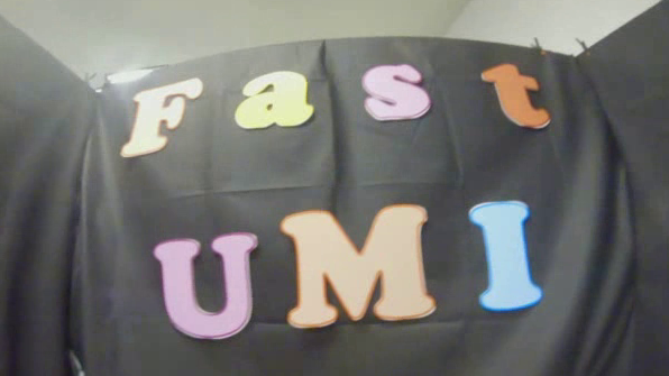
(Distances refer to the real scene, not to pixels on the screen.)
1. Between pixel x=413, y=49 and pixel x=377, y=84, what's the distance? No need to be exact. Answer in a sentence.
As the crow flies, pixel x=413, y=49 to pixel x=377, y=84 is 245 millimetres.
2. Give me the depth of pixel x=12, y=327. No need to be exact. Answer in a sentence.
The picture puts pixel x=12, y=327 at a depth of 625 millimetres.
3. Pixel x=147, y=313 and pixel x=79, y=141: which one is nearer to the camera? Answer in a sentence.
Of pixel x=147, y=313 and pixel x=79, y=141, the camera is closer to pixel x=147, y=313.
4. camera to pixel x=377, y=84 distance pls
No need to be exact. Answer in a sentence.
Along the camera's viewing axis, pixel x=377, y=84 is 1125 millimetres out.
5. what is distance of pixel x=532, y=297 to the camera
No need to be exact. Answer in a sentence.
As far as I can tell, pixel x=532, y=297 is 814 millimetres from the camera.
